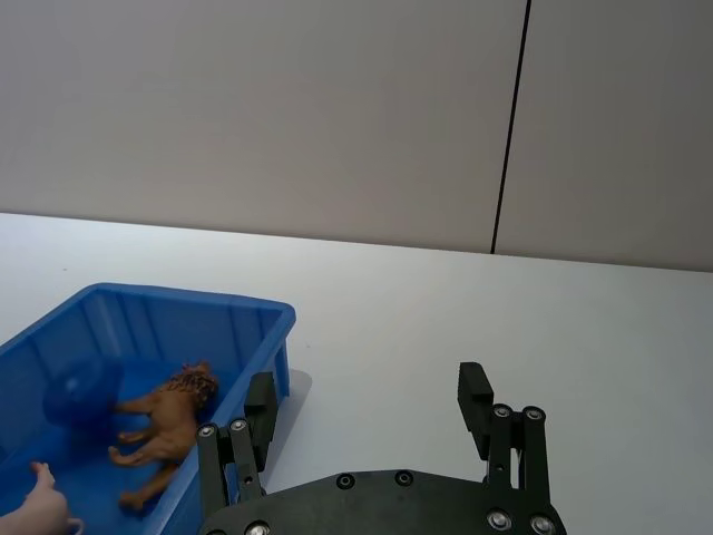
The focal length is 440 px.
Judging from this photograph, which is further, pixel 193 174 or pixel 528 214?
pixel 193 174

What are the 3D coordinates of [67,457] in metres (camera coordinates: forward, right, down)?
(0.290, -0.192, 0.127)

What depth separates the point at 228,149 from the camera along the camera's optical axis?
565 mm

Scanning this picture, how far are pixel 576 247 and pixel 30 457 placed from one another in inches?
21.93

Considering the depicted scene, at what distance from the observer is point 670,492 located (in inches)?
10.59

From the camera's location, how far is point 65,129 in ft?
1.970

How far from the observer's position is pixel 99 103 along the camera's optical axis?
570mm

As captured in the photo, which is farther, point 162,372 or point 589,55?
point 589,55

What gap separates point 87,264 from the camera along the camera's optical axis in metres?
0.532

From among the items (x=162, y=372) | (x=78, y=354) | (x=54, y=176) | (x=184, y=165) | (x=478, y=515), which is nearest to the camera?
(x=478, y=515)

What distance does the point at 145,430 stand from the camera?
29.5 cm

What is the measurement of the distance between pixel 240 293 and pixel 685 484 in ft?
1.324

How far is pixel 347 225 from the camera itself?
58.2 centimetres

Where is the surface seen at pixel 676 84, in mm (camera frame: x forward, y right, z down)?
(422, 313, -179)

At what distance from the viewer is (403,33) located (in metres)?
0.458

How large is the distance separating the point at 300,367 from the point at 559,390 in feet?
0.691

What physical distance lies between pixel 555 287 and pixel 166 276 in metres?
0.438

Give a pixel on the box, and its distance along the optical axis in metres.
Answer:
[167, 297], 0.339 metres
